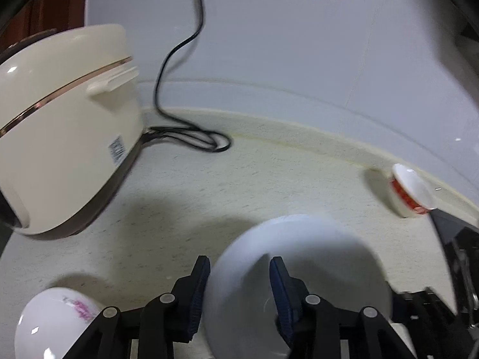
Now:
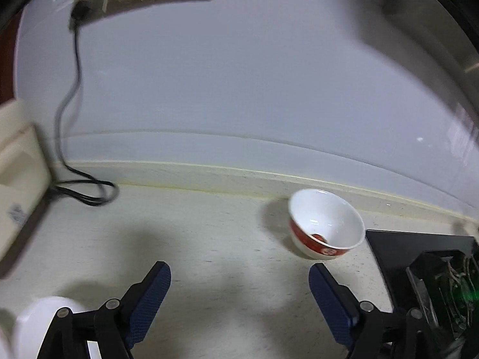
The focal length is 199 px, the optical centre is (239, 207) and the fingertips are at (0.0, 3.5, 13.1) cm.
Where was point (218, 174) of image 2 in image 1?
[328, 139]
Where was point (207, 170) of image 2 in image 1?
[319, 134]
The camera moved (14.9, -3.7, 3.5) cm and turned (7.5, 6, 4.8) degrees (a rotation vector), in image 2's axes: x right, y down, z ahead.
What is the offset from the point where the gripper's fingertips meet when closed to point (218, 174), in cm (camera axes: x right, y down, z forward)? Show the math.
Match in image 1: (328, 139)
Lens distortion: too large to triangulate
Estimated depth ≈ 30.5 cm
Right of the camera ≈ -3.3 cm
Down from the camera ≈ -5.2 cm
From the fingertips = (right, down, depth) - fingertips = (-3.3, -5.2, 30.5) - (0.0, 3.5, 13.1) = (-3.3, -8.7, 17.4) cm
If I closed now, would that point be between the fingertips? no
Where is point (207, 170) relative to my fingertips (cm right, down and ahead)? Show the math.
Match in image 1: (319, 134)
Lens distortion: too large to triangulate
Estimated depth ≈ 30.3 cm
Right of the camera ≈ -5.0 cm
Down from the camera ≈ -5.8 cm
From the fingertips = (right, down, depth) - fingertips = (-5.0, -5.8, 30.3) - (0.0, 3.5, 13.1) = (-5.0, -9.3, 17.2) cm
If I closed now, would that point be between the fingertips? no
